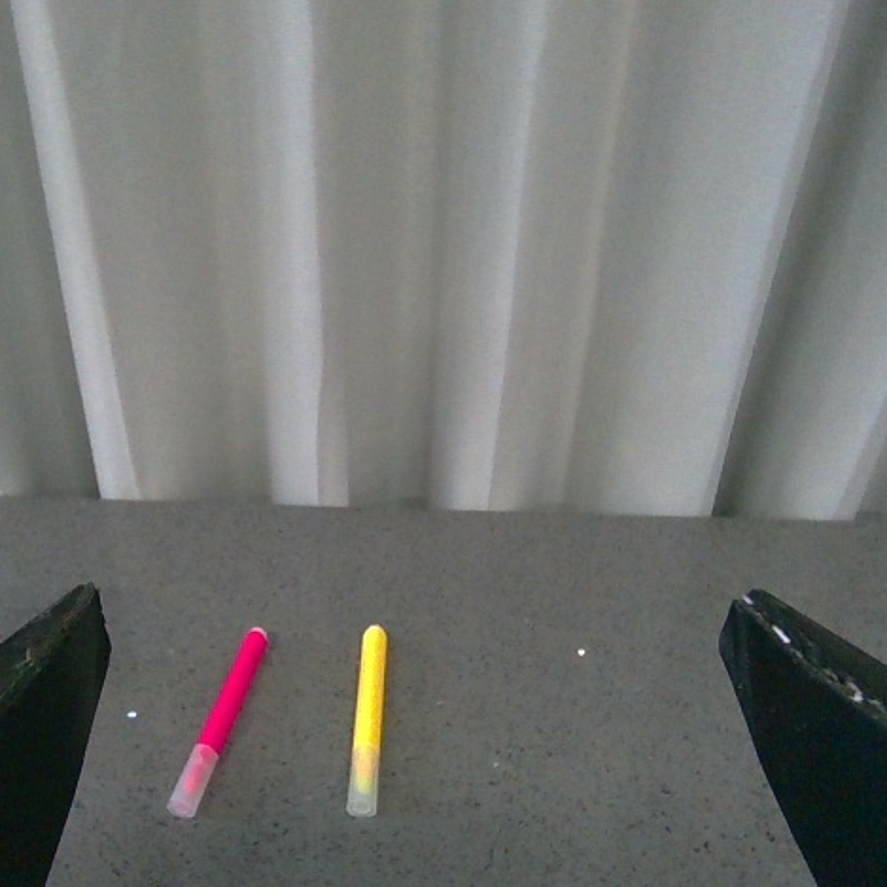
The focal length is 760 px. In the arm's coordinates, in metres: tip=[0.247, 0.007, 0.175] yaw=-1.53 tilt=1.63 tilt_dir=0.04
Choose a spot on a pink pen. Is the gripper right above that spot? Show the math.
Pink pen: at (191, 787)
Where the gripper would land: below the image
Error right in the image ~ -0.096 m
Error up in the image ~ 0.196 m
Image right, in the arm's axes = (cos(yaw), sin(yaw)) = (cos(-1.53), sin(-1.53)) = (0.041, -0.999)
Image up, in the arm's axes = (-sin(yaw), cos(yaw)) = (0.999, 0.041)
Move = error right * image right + error up * image up = -0.096 * (0.041, -0.999) + 0.196 * (0.999, 0.041) = (0.192, 0.104) m
New position = tip + move = (0.247, 0.007) + (0.192, 0.104) = (0.439, 0.111) m
Length of the move = sqrt(0.192**2 + 0.104**2) = 0.218 m
Lined up (within 0.02 m)? 0.218 >= 0.02, so no
